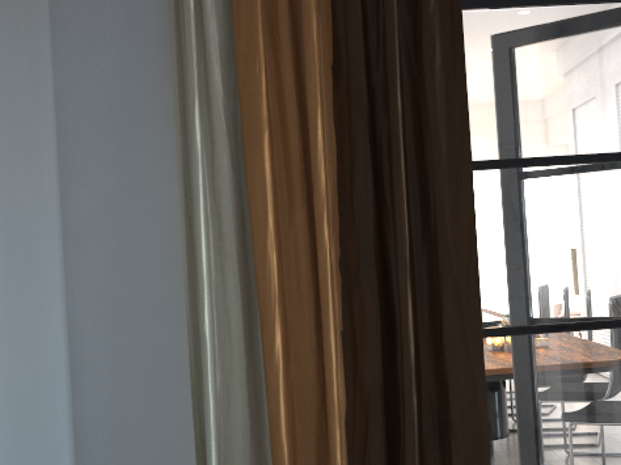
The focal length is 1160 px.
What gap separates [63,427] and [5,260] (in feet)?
2.18

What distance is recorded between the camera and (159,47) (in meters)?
3.32

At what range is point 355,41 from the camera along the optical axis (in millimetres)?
3220

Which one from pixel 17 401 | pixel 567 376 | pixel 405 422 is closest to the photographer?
pixel 17 401

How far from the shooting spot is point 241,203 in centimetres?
327

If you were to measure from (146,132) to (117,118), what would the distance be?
9cm

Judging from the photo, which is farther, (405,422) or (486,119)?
(486,119)

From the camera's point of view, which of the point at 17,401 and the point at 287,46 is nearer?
the point at 17,401

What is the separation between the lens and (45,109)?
320 cm

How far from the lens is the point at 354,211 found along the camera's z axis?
3216 millimetres

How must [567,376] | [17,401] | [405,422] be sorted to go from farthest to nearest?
[567,376] → [405,422] → [17,401]

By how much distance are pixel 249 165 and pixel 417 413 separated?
817mm

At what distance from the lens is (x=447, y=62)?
10.4ft

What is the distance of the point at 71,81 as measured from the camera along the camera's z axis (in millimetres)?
3322

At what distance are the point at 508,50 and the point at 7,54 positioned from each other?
59.8 inches

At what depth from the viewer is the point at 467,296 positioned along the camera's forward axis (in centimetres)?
313

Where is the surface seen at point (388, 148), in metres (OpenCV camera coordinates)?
(0.22, -0.24, 3.25)

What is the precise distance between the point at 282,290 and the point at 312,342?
167 mm

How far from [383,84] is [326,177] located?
307mm

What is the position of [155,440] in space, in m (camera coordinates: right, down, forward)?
(-0.43, 0.58, 3.30)

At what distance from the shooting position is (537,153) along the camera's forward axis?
3.53 meters

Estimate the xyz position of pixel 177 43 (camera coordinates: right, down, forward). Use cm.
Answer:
(-37, -53, 328)

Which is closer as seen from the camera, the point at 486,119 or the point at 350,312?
the point at 350,312
